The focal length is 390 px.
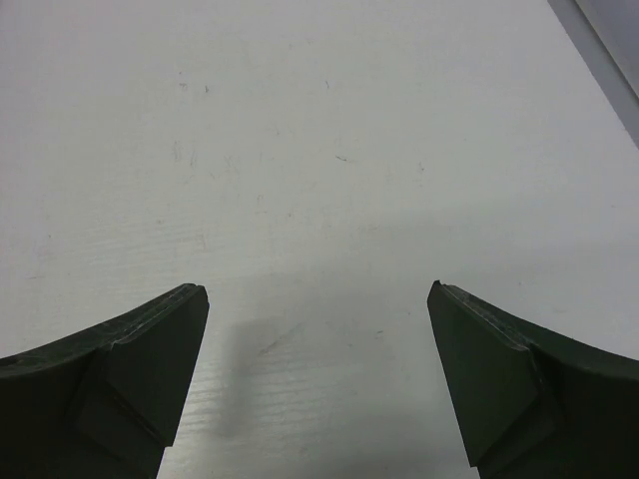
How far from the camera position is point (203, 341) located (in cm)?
18.5

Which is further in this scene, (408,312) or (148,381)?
(408,312)

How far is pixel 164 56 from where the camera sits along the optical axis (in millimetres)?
269

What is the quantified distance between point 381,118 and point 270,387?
0.171 m

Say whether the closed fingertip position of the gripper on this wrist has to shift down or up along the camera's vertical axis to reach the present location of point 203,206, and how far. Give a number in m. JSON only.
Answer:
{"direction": "up", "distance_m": 0.037}

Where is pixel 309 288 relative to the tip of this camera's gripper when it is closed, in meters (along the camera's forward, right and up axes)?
(0.048, -0.001, -0.007)

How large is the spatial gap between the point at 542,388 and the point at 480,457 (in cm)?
4.2

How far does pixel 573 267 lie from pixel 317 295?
134 millimetres

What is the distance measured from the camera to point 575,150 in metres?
0.236

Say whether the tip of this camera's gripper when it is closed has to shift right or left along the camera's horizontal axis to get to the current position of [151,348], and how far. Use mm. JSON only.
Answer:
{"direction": "left", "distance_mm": 41}

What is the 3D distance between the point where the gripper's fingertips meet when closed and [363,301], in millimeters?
53

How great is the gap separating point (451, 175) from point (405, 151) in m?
0.030

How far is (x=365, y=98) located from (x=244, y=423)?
20.1 cm

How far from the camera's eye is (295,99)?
0.833 ft

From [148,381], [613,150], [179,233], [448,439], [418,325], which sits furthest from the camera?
[613,150]

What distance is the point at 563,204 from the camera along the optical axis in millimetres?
219

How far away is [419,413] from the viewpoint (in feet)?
0.562

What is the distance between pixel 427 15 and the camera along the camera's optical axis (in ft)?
0.959

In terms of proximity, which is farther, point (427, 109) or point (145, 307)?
point (427, 109)

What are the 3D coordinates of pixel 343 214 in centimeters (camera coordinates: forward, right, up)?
(21.6, 1.5, 1.3)

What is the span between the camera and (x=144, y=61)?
26.7 centimetres

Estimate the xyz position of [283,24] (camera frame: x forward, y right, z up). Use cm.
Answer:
(28.7, -2.5, 15.7)

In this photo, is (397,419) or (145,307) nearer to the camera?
(145,307)

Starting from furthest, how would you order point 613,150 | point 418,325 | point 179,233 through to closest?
1. point 613,150
2. point 179,233
3. point 418,325

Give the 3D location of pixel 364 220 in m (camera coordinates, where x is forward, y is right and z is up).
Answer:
(0.215, 0.026, 0.010)

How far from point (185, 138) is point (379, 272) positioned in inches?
5.60

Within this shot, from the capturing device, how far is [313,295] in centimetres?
19.6
